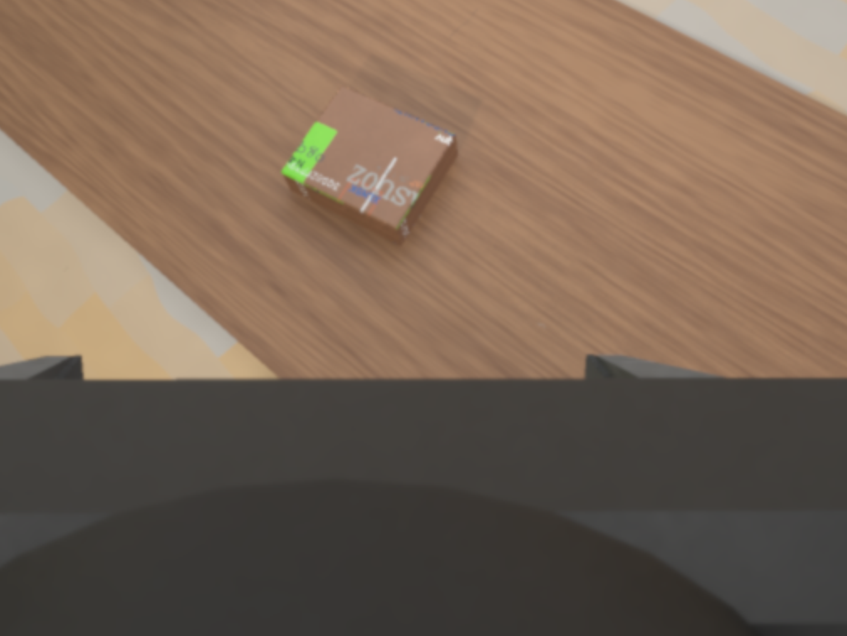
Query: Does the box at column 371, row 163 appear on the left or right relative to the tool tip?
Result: right
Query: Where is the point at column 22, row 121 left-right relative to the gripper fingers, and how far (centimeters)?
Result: left 18.7 cm
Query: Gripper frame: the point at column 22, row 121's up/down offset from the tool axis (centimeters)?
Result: up 1.1 cm
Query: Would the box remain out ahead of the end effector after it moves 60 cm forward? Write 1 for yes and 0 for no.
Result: 0
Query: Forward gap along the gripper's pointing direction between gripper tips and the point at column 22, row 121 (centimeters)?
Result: about 34.6 cm
